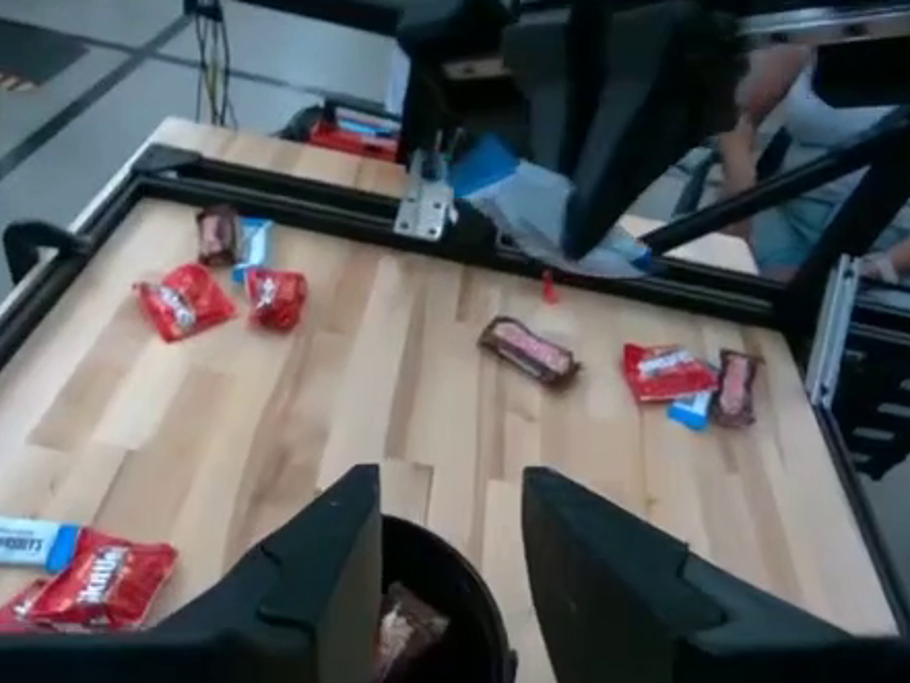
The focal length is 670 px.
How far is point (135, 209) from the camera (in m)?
0.714
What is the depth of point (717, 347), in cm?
70.0
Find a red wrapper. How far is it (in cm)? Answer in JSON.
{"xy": [95, 599], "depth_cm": 39.9}
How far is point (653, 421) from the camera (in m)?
0.610
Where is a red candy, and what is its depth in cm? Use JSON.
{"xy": [188, 306], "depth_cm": 61.1}
